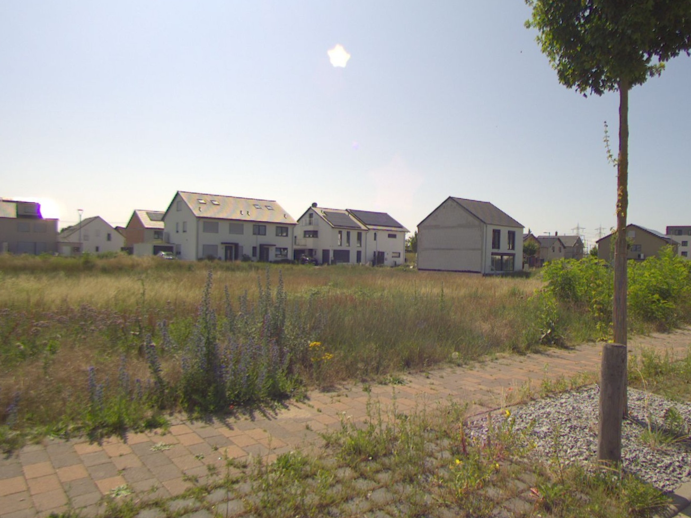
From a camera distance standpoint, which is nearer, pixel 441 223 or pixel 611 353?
pixel 611 353

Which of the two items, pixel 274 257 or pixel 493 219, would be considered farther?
pixel 274 257

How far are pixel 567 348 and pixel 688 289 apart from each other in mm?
9142

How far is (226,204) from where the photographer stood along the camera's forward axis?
7431cm

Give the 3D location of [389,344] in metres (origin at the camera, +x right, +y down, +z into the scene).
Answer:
(0.59, 1.08, 6.86)

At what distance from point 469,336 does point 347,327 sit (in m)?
1.91

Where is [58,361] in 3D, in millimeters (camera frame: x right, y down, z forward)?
(-2901, 1005, 5676)

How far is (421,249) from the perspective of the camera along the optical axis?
71975 millimetres

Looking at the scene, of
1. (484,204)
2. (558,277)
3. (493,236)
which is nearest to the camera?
(558,277)

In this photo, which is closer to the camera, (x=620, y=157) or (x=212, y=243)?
(x=620, y=157)

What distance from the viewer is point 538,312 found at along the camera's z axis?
31.3 feet

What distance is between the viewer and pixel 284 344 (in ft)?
21.3

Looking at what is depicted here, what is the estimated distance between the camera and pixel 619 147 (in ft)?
14.8

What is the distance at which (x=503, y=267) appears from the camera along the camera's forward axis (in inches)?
2574

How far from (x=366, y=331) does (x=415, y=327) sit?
75 centimetres

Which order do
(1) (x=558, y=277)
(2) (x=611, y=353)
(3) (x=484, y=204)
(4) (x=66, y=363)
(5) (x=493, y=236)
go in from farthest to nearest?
(3) (x=484, y=204), (5) (x=493, y=236), (1) (x=558, y=277), (2) (x=611, y=353), (4) (x=66, y=363)

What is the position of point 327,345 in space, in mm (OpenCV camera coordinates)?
(-222, 1055, 6723)

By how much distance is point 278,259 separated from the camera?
7451 centimetres

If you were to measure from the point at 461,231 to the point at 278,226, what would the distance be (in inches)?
1014

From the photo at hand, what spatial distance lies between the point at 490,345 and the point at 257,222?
66.7 meters

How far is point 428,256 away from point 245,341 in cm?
6574

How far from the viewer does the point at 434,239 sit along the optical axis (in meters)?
69.9

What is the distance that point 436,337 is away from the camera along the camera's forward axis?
7309 mm
